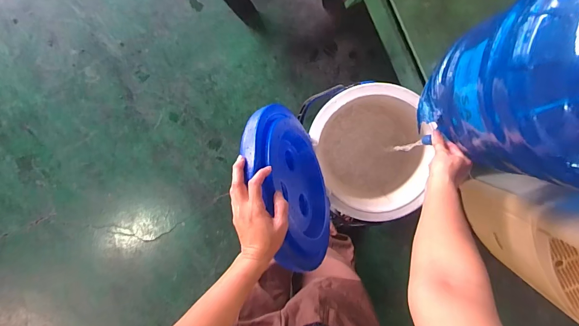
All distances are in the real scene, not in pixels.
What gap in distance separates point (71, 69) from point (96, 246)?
0.707 metres

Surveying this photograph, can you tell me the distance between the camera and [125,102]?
1.288m

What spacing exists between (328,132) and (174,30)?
2.362 feet

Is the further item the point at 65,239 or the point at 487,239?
the point at 65,239

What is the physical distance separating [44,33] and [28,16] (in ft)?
0.321

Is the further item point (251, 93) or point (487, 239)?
point (251, 93)

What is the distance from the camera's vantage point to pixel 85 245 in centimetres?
141.5

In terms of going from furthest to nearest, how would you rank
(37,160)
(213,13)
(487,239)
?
(37,160)
(213,13)
(487,239)

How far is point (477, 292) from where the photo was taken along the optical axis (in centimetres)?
35.3

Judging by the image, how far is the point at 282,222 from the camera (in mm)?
493

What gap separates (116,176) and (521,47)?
137.8 centimetres

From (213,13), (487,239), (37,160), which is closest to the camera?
(487,239)

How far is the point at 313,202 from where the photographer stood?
0.709 m

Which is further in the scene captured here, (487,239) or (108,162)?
(108,162)

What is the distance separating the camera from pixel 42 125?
1310 millimetres

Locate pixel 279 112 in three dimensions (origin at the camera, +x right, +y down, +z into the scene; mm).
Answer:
(-20, -96, 644)

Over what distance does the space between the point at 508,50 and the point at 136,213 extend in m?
1.355

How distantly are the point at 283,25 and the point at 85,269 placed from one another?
1.259 metres

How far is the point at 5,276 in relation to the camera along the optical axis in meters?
1.428

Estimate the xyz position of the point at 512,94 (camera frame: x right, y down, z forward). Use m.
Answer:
(0.237, -0.073, 0.361)

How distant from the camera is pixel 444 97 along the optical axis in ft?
1.864

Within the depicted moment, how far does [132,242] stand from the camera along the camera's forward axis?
137.1 cm

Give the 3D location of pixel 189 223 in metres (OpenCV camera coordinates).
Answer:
(-0.395, 0.241, 1.352)
